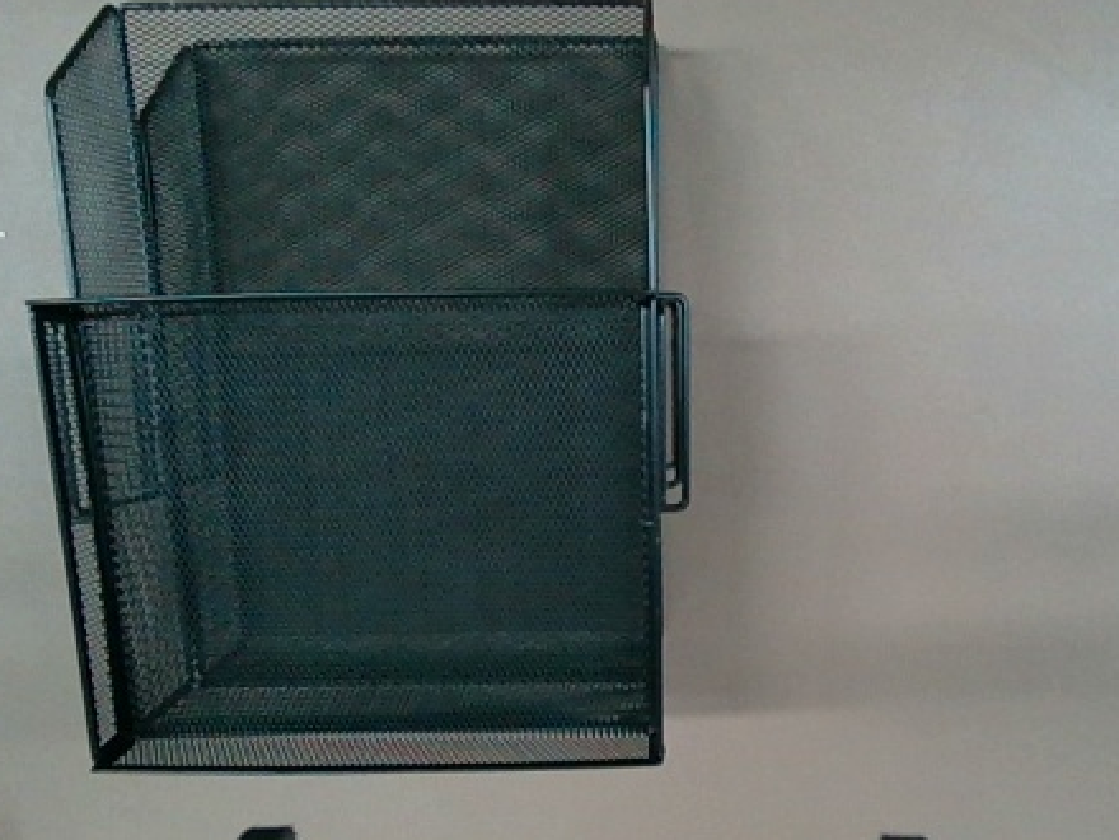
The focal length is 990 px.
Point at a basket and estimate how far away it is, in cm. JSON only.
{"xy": [364, 357], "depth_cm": 53.2}
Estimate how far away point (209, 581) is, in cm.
52.4
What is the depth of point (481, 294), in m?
0.393
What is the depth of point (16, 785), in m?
0.584
